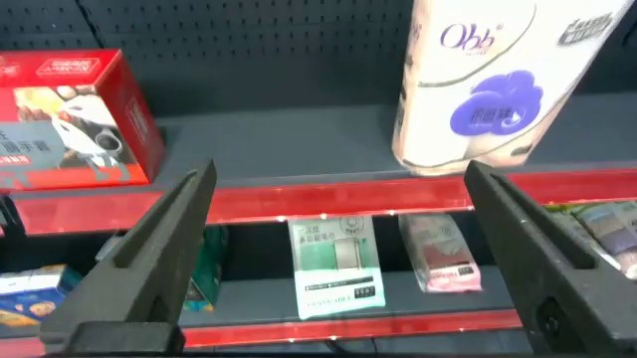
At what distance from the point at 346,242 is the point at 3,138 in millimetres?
512

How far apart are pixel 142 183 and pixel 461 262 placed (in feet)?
1.970

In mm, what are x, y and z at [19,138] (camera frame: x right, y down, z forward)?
(-274, -41, 294)

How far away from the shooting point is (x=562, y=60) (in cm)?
25.6

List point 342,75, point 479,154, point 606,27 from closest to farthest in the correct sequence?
point 606,27
point 479,154
point 342,75

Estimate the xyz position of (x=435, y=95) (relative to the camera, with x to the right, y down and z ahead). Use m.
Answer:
(0.101, -0.076, 0.281)

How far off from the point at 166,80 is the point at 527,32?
47.2 centimetres

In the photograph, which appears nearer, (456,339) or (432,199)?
(432,199)

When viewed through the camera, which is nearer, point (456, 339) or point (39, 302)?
point (39, 302)

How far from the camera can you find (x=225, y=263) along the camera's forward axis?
69.6 cm

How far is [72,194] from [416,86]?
1.191 ft

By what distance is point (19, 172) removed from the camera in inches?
12.54

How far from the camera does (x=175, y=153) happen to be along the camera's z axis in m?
0.380

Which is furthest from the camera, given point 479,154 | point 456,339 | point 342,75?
point 456,339

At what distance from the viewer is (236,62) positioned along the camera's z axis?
52.8 cm

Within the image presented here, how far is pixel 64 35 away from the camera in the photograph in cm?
51.4

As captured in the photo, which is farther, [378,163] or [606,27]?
[378,163]

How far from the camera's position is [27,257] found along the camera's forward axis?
2.271 ft

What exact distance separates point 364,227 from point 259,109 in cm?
33.0

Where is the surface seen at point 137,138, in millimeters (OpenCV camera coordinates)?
(-183, -45, 326)

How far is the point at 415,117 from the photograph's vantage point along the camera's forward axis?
1.016 ft

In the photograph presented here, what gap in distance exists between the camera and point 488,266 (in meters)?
0.700

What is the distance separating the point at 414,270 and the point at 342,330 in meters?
0.197
